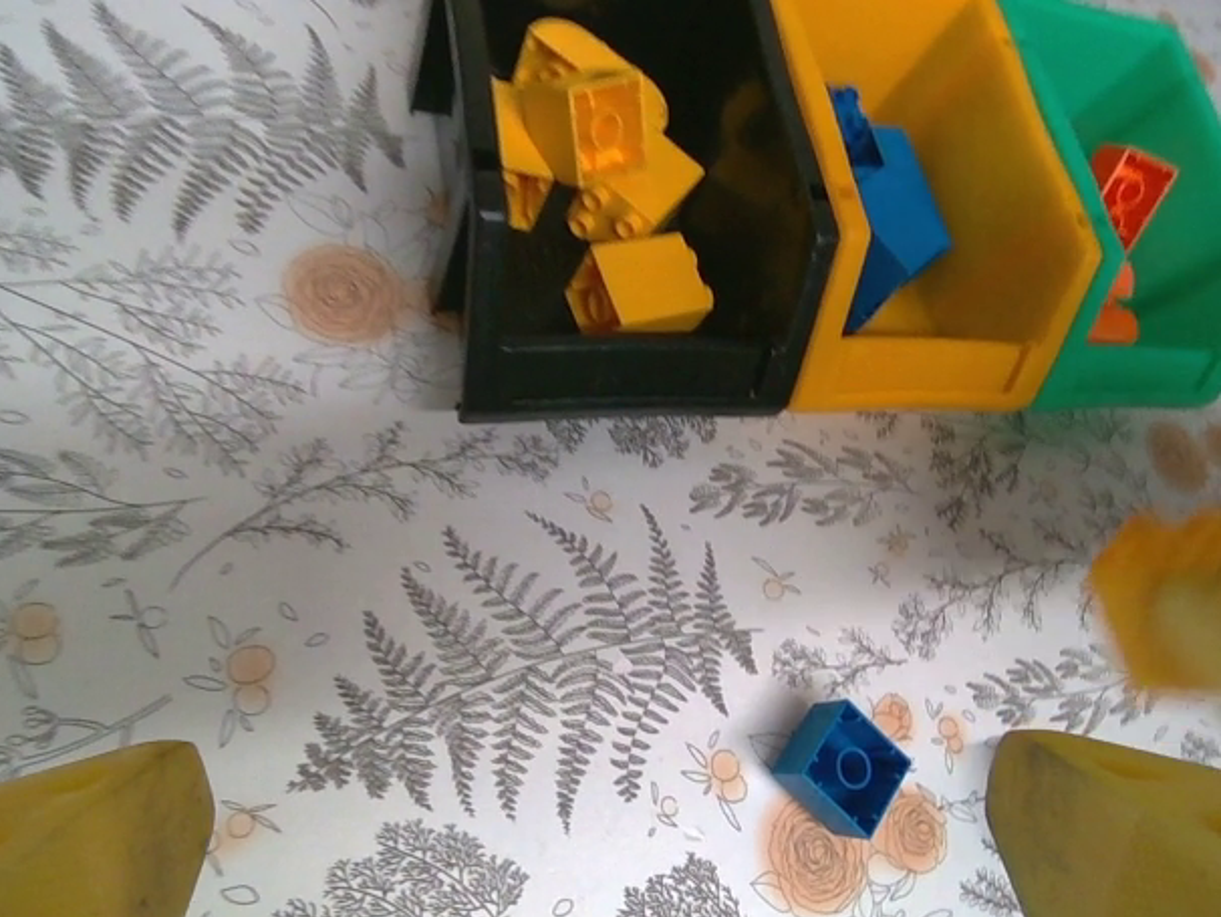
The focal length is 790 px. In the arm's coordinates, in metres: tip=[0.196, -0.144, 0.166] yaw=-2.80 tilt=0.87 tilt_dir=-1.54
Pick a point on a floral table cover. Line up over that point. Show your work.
Floral table cover: pixel (488, 676)
Going straight down, the gripper lands at: (413, 780)
Error right in the picture ≈ 0.022 m
Error up in the picture ≈ 0.032 m
Picture right, in the arm's axes = (cos(yaw), sin(yaw)) = (cos(-2.80), sin(-2.80)) = (-0.942, -0.335)
Picture up, in the arm's axes = (-sin(yaw), cos(yaw)) = (0.335, -0.942)
Move = error right × picture right + error up × picture up = 0.022 × (-0.942, -0.335) + 0.032 × (0.335, -0.942) = (-0.010, -0.038) m
New position = tip + move = (0.196, -0.144) + (-0.010, -0.038) = (0.186, -0.182) m
Length of the move = √((-0.010)² + (-0.038)²) = 0.039 m
Already lined up (within 0.02 m)? 0.039 ≥ 0.02, so no
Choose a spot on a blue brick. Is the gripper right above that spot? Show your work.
Blue brick: pixel (839, 764)
Going straight down, the gripper lands at: (413, 780)
Error right in the picture ≈ 0.133 m
Error up in the picture ≈ 0.004 m
Picture right, in the arm's axes = (cos(yaw), sin(yaw)) = (cos(-2.80), sin(-2.80)) = (-0.942, -0.335)
Picture up, in the arm's axes = (-sin(yaw), cos(yaw)) = (0.335, -0.942)
Move = error right × picture right + error up × picture up = 0.133 × (-0.942, -0.335) + 0.004 × (0.335, -0.942) = (-0.124, -0.048) m
New position = tip + move = (0.196, -0.144) + (-0.124, -0.048) = (0.072, -0.192) m
Length of the move = √((-0.124)² + (-0.048)²) = 0.133 m
Lined up (within 0.02 m)? 0.133 ≥ 0.02, so no
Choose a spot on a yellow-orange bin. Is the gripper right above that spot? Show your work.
Yellow-orange bin: pixel (883, 367)
Going straight down, the gripper lands at: (413, 780)
Error right in the picture ≈ 0.156 m
Error up in the picture ≈ 0.142 m
Picture right, in the arm's axes = (cos(yaw), sin(yaw)) = (cos(-2.80), sin(-2.80)) = (-0.942, -0.335)
Picture up, in the arm's axes = (-sin(yaw), cos(yaw)) = (0.335, -0.942)
Move = error right × picture right + error up × picture up = 0.156 × (-0.942, -0.335) + 0.142 × (0.335, -0.942) = (-0.099, -0.186) m
New position = tip + move = (0.196, -0.144) + (-0.099, -0.186) = (0.097, -0.330) m
Length of the move = √((-0.099)² + (-0.186)²) = 0.211 m
Lined up (within 0.02 m)? 0.211 ≥ 0.02, so no
